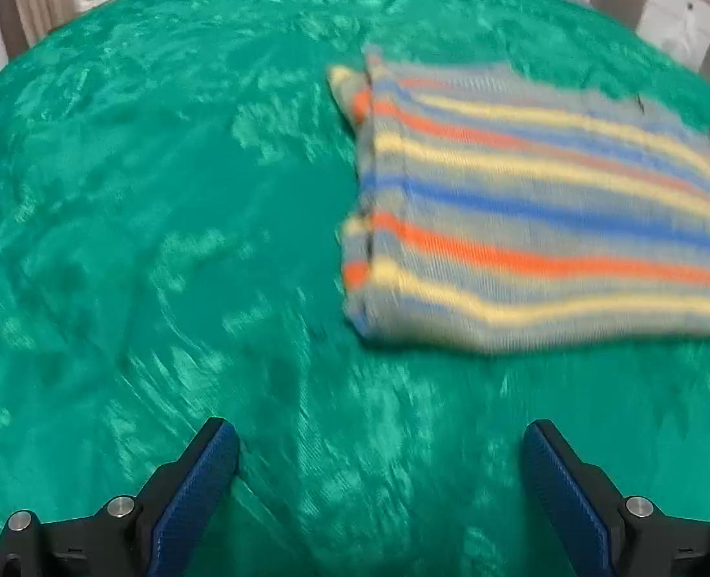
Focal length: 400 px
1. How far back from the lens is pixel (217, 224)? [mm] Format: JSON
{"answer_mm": 174}
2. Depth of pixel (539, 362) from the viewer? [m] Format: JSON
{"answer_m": 0.134}
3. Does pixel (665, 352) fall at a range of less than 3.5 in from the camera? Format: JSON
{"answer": false}
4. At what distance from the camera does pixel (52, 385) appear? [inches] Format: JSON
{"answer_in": 4.9}
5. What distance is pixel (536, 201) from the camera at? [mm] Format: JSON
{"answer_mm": 169}
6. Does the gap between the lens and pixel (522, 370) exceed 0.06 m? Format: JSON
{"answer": true}
